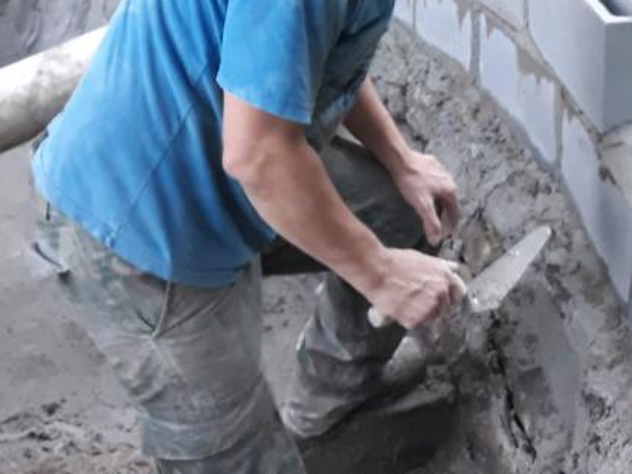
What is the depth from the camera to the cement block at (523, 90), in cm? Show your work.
Edge pixels: (482, 14), (554, 164)
Physical size parallel to the image plane ≈ 41.3 cm
Size in the image = √((554 - 482)² + (164 - 14)²) = 166 px
Focal length ≈ 1290 px
Depth = focal length × physical size / size in the image = 1290 × 41.3 / 166 = 320.9 cm
